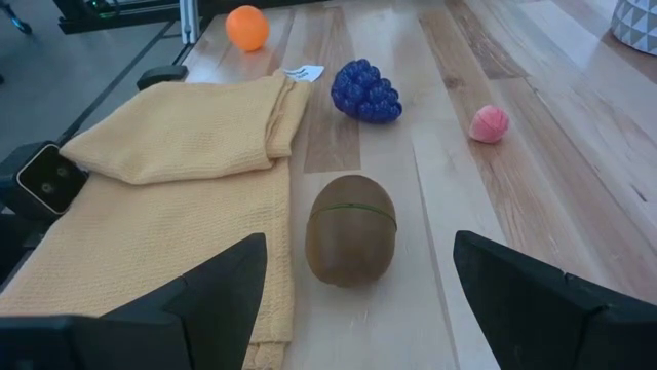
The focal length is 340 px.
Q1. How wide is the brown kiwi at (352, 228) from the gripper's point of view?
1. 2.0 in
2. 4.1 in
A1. 1. 2.0 in

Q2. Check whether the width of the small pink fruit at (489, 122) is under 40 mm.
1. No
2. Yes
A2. 2. Yes

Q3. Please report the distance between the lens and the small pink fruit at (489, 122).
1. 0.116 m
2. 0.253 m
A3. 2. 0.253 m

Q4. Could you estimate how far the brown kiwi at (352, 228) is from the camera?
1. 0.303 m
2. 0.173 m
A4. 2. 0.173 m

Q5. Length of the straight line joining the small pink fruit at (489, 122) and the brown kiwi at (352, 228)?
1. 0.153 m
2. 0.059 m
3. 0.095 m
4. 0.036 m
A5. 1. 0.153 m

